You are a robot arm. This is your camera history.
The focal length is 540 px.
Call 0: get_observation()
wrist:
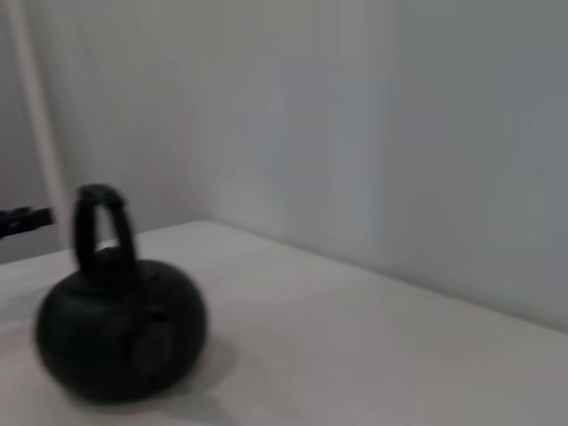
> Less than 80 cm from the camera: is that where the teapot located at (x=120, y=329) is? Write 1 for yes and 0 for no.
1
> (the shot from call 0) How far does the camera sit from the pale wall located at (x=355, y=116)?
That's 61.4 cm.
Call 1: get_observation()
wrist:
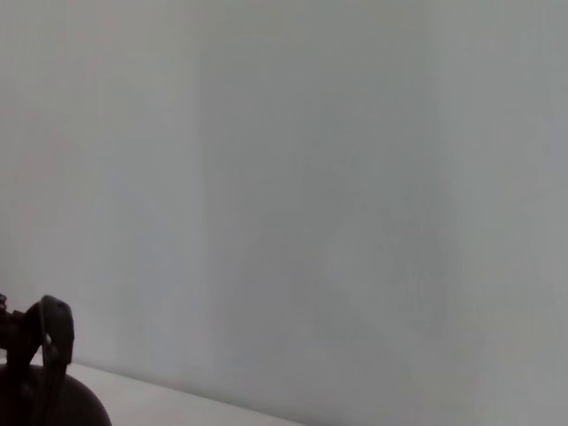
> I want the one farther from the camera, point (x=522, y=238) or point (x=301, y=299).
Point (x=301, y=299) is the more distant one.
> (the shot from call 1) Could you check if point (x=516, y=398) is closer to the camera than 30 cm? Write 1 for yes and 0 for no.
0
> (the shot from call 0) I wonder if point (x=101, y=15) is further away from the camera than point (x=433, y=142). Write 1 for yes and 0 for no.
1
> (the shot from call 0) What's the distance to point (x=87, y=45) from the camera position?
It's 113.1 cm away.
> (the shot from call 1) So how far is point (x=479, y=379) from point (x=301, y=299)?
The distance is about 17.4 cm.
